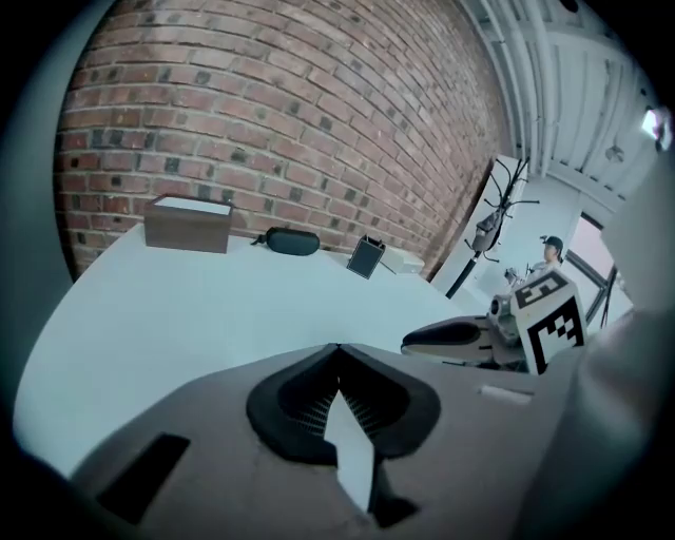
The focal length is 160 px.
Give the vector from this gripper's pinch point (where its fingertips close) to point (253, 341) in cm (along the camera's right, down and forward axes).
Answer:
(-13.4, 5.9, 9.9)

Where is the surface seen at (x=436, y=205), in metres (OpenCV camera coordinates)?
(0.596, -0.372, 0.846)

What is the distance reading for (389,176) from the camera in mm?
586

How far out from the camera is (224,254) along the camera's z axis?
1.104 ft

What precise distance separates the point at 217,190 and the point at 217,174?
0.140 feet

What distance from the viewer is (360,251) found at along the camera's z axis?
1.673 ft

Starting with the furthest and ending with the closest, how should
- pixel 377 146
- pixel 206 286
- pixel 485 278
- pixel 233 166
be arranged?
pixel 485 278, pixel 377 146, pixel 233 166, pixel 206 286

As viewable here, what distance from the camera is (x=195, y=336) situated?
0.17 m

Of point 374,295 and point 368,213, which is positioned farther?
point 368,213

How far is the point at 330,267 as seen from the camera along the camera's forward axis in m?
0.51

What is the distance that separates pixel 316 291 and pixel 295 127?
450mm

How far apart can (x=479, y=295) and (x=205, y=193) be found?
1841 millimetres

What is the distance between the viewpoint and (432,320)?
483 millimetres

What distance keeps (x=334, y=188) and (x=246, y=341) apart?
0.50 metres

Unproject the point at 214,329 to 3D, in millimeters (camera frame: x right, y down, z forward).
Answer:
(-181, 93, 191)

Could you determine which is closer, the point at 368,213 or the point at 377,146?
the point at 377,146

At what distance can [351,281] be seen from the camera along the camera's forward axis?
490 mm

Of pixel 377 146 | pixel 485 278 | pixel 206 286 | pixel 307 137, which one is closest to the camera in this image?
pixel 206 286

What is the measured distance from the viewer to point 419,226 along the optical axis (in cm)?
87.3

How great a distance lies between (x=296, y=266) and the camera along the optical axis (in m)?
0.43

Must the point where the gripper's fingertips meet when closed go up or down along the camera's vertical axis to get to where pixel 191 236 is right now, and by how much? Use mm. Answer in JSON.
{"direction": "up", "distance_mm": 118}

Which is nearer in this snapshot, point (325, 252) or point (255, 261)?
point (255, 261)

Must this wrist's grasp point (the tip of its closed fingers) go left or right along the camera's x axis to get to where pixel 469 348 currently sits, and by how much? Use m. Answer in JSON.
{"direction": "right", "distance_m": 0.123}

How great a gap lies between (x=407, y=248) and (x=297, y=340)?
886 millimetres

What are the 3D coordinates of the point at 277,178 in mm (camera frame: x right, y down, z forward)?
(-174, -253, 412)

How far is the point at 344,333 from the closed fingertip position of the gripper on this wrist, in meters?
0.20

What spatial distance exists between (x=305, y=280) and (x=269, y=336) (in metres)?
0.19
